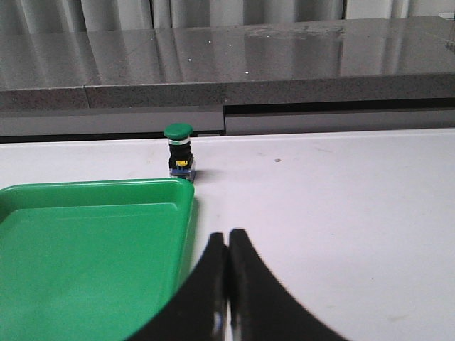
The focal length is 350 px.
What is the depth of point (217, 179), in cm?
48.7
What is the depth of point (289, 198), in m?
0.44
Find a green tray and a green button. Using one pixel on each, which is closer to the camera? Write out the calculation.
Green tray: pixel (94, 252), depth ≈ 37.1 cm
Green button: pixel (178, 131), depth ≈ 45.0 cm
Comparison: 37.1 < 45.0
Closer: green tray
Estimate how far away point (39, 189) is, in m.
0.44
